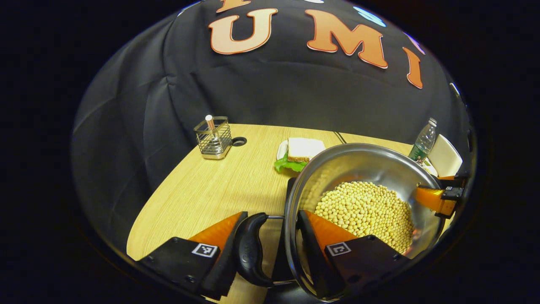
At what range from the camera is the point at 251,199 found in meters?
0.267

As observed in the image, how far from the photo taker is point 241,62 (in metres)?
0.419

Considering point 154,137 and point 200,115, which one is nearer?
point 154,137

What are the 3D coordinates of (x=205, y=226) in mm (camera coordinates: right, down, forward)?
(-123, 163, 201)

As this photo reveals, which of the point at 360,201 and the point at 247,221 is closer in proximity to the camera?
the point at 247,221

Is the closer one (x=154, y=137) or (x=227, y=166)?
(x=227, y=166)

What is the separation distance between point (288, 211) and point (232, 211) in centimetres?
17.3

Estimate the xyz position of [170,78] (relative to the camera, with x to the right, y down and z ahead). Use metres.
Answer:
(-0.484, -0.412, 0.424)

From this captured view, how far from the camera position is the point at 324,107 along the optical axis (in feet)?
1.633

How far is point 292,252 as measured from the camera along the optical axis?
75 millimetres

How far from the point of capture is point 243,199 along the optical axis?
0.265 meters

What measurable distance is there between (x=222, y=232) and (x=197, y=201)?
0.210 meters

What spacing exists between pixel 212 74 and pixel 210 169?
1.555 ft

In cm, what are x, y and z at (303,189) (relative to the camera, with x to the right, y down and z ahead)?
(3.8, 4.6, 13.8)

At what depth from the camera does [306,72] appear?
40.9cm

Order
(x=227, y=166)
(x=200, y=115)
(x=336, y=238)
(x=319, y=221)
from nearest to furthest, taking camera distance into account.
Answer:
(x=336, y=238) < (x=319, y=221) < (x=227, y=166) < (x=200, y=115)

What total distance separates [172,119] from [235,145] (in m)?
0.423

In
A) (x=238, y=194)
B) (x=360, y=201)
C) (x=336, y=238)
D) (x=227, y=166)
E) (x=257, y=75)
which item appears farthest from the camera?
(x=257, y=75)

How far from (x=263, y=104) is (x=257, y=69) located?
17.7 cm

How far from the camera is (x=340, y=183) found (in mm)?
195

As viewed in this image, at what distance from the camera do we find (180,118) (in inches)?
22.62

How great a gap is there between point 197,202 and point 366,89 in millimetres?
713

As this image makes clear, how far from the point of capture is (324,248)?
62 millimetres
